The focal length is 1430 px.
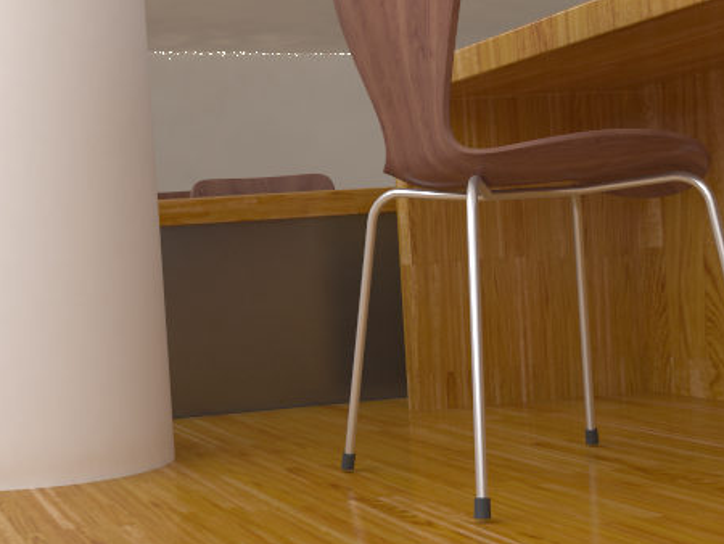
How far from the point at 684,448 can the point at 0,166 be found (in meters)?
1.00

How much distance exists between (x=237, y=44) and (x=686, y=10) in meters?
12.1

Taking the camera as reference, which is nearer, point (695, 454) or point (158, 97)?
point (695, 454)

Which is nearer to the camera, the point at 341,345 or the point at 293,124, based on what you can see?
the point at 341,345

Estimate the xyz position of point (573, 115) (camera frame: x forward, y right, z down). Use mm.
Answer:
(2664, 377, -283)

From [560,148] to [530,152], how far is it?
0.03 meters

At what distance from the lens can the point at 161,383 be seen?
2059mm

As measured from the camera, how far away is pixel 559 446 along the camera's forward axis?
6.74ft

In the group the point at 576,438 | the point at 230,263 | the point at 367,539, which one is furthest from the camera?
the point at 230,263

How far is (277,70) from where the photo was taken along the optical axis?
46.4 feet

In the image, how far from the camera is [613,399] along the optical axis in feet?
8.49

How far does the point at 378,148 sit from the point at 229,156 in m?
1.56

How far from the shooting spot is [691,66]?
2391 millimetres

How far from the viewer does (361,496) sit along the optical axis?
1721mm

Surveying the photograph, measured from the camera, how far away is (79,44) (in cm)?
193

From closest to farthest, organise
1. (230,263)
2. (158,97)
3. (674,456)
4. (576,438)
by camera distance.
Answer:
(674,456)
(576,438)
(230,263)
(158,97)

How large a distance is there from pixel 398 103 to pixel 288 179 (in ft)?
6.59

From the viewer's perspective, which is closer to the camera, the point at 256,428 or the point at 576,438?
the point at 576,438

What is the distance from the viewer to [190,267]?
2.67 metres

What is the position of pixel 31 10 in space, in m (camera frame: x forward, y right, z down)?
(1.90, -0.44, -0.35)

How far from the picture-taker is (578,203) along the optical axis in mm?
1958

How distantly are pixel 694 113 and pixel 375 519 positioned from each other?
1221mm

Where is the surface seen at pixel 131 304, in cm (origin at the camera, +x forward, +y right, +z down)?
(199, -32, 5)
